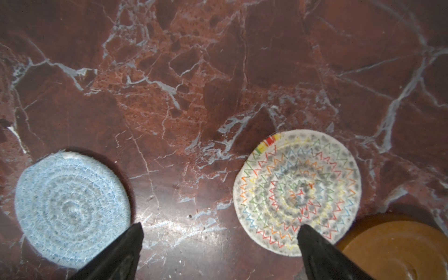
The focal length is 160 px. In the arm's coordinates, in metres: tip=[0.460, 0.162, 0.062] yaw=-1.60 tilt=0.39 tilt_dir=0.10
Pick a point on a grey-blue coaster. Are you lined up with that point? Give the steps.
Grey-blue coaster: at (72, 200)
Going straight down, the gripper lands at: (219, 195)
Gap right in the image ≈ -0.134 m
Gap up in the image ≈ -0.005 m
Image right, in the arm's axes = (cos(yaw), sin(yaw)) = (cos(-1.60), sin(-1.60)) = (-0.029, -1.000)
Image up, in the arm's axes = (-sin(yaw), cos(yaw)) = (1.000, -0.029)
Move = gap right · image right + gap up · image up = -0.134 · (-0.029, -1.000) + (-0.005) · (1.000, -0.029) = (-0.001, 0.134) m
New position = tip + move = (0.460, 0.162) + (-0.001, 0.134) = (0.459, 0.296) m
Length of the move = √((-0.001)² + 0.134²) = 0.134 m
Lined up (within 0.02 m)? 0.134 ≥ 0.02, so no
